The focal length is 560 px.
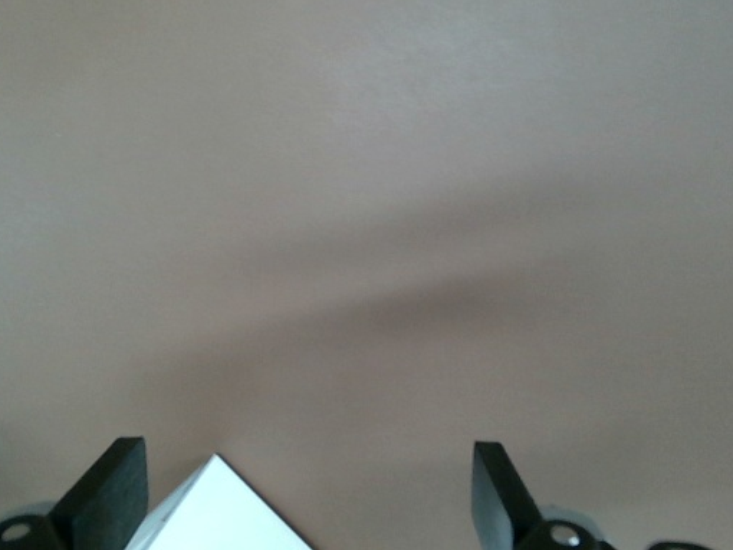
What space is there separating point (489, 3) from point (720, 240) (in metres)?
0.257

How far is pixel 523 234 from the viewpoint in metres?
0.455

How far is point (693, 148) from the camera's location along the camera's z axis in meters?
0.422

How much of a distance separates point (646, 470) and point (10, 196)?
0.626m

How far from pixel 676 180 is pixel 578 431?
225 mm

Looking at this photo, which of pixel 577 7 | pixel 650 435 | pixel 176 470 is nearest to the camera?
pixel 577 7

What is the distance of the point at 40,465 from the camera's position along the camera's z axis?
1.903 ft

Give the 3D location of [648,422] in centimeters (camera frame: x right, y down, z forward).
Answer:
(24.0, 12.6, 48.2)

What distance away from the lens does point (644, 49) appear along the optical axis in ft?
1.340

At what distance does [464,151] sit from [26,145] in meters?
0.392

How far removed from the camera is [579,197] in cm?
44.2

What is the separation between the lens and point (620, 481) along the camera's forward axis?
1.638 ft

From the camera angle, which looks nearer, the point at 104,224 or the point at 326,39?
the point at 326,39

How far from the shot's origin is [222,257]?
0.494m

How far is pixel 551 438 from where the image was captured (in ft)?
1.630

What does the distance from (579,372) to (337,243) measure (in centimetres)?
23.4

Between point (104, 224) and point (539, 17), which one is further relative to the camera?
point (104, 224)

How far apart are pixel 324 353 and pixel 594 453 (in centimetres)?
25.2

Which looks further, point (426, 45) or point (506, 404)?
point (506, 404)

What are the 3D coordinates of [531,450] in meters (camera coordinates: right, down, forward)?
(0.146, 0.155, 0.502)

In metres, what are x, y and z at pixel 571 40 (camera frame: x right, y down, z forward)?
(0.154, -0.176, 0.414)

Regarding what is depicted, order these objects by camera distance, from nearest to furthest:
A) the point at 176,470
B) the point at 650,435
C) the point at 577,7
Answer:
the point at 577,7 < the point at 650,435 < the point at 176,470

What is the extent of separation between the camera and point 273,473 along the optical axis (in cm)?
54.4
